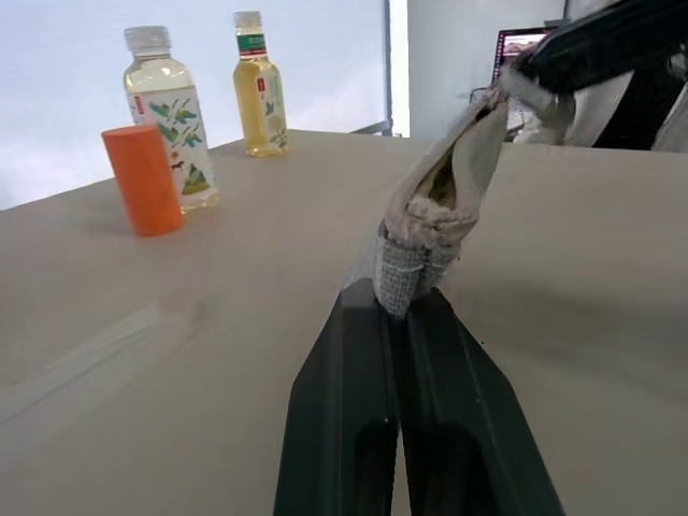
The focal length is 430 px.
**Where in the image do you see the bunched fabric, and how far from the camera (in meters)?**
[413, 270], 0.073m

